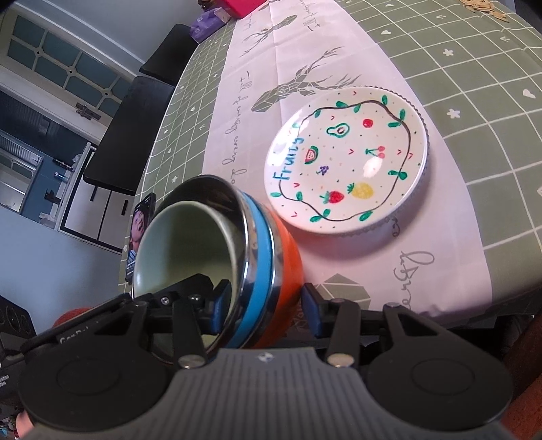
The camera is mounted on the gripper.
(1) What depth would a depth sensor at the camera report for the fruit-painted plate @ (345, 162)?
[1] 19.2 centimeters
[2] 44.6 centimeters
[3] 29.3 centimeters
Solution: 1
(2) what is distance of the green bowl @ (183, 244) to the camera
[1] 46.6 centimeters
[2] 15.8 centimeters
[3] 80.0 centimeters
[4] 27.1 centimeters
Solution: 2
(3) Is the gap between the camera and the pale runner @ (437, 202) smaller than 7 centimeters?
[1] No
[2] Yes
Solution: 1
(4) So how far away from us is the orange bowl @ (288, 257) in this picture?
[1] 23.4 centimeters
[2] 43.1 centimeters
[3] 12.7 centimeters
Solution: 3
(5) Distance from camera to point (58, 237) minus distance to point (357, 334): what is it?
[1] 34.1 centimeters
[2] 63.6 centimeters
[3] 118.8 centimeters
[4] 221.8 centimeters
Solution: 3
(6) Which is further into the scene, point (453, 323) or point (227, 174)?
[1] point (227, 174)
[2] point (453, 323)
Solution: 1
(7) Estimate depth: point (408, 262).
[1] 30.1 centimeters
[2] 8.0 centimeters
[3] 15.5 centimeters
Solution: 3
